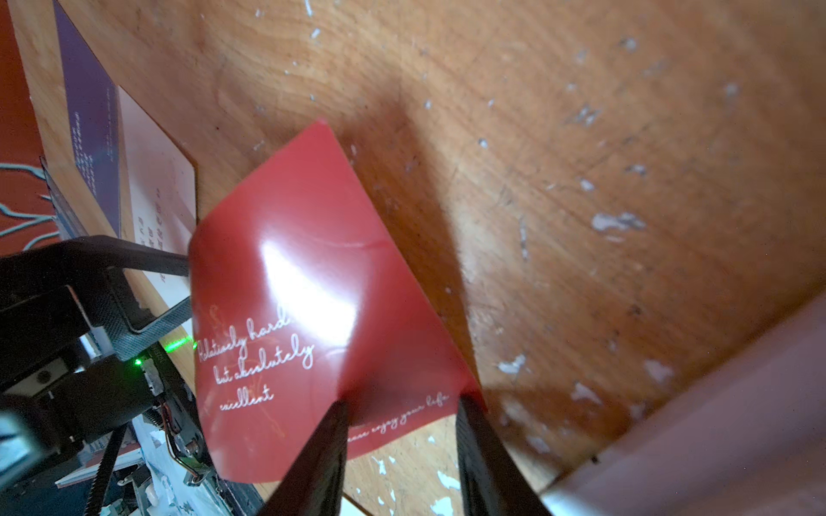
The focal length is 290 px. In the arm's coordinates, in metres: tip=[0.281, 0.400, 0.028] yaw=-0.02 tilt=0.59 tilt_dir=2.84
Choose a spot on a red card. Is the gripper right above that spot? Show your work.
Red card: pixel (319, 327)
Spot straight below the gripper: (406, 418)
Error right in the picture ≈ -0.032 m
Error up in the picture ≈ 0.023 m
Picture right, in the arm's axes = (cos(yaw), sin(yaw)) = (cos(-0.02), sin(-0.02)) = (1.000, -0.020)
Picture up, in the arm's axes = (-sin(yaw), cos(yaw)) = (0.020, 1.000)
Move = error right × picture right + error up × picture up = -0.032 × (1.000, -0.020) + 0.023 × (0.020, 1.000) = (-0.032, 0.024) m
Target = tip + move = (0.281, 0.400) + (-0.032, 0.024) = (0.249, 0.424) m
Length of the move = √((-0.032)² + 0.024²) = 0.040 m
Lined up (within 0.02 m)? 0.040 ≥ 0.02, so no
